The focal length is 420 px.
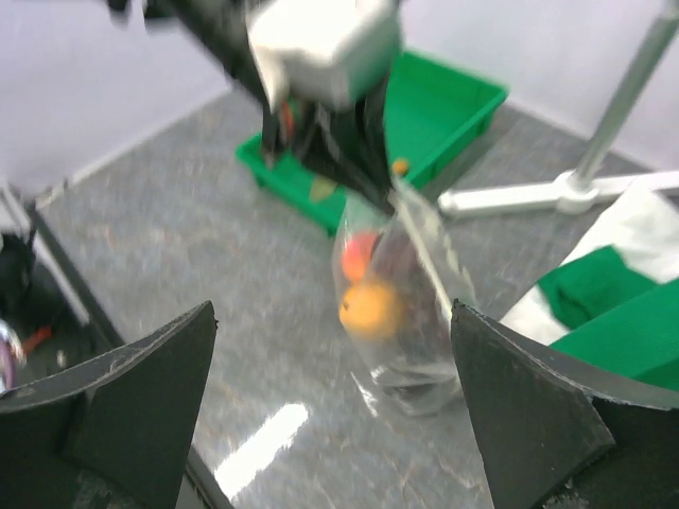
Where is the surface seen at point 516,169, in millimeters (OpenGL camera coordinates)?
(271, 131, -626)

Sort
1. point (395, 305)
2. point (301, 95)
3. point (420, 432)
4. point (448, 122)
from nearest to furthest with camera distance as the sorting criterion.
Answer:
1. point (301, 95)
2. point (395, 305)
3. point (420, 432)
4. point (448, 122)

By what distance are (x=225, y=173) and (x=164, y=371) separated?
2.018ft

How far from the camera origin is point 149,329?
53.0 centimetres

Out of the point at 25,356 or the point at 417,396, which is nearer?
the point at 417,396

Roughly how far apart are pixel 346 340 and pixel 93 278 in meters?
0.375

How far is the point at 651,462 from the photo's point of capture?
56 mm

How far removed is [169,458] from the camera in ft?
0.353

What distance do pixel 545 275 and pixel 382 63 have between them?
0.418 metres

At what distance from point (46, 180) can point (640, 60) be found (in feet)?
2.958

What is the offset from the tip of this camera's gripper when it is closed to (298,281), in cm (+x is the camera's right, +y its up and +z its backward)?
(-4.9, -1.3, -40.0)

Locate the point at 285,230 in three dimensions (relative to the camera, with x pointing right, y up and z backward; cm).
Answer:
(-7.5, 3.6, -60.1)

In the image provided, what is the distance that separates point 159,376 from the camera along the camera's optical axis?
0.333 feet

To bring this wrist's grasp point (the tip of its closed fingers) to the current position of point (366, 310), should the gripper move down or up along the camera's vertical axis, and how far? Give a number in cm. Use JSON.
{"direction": "down", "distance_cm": 3.2}

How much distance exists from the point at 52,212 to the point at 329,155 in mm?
617

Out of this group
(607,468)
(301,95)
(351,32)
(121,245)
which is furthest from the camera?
(121,245)

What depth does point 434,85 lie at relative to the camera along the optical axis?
72.0cm

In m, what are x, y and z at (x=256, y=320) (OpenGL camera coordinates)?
(-0.102, -0.082, -0.523)

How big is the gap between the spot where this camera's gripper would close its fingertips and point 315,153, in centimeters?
14.4

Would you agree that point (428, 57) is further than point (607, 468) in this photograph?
Yes

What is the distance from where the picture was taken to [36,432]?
0.061 m

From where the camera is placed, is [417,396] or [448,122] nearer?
[417,396]

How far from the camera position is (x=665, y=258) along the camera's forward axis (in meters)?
0.509

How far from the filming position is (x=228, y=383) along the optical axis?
18.88 inches

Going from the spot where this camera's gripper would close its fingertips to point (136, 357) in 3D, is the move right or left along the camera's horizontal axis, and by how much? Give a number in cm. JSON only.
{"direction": "left", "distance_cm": 4.4}

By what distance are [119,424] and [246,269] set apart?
0.491m

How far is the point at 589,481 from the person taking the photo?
69mm
